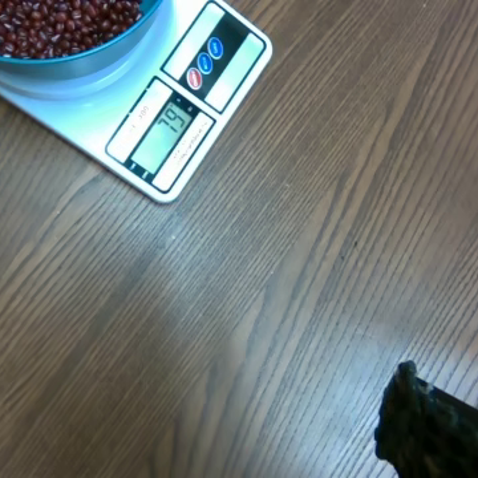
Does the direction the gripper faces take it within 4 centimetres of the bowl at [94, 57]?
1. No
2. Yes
1.

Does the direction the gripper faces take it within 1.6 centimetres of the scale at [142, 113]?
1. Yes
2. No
2.

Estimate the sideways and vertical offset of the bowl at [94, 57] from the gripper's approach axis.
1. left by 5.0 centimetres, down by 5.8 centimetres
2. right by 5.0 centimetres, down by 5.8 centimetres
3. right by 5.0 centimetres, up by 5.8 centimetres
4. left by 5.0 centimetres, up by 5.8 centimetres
4.

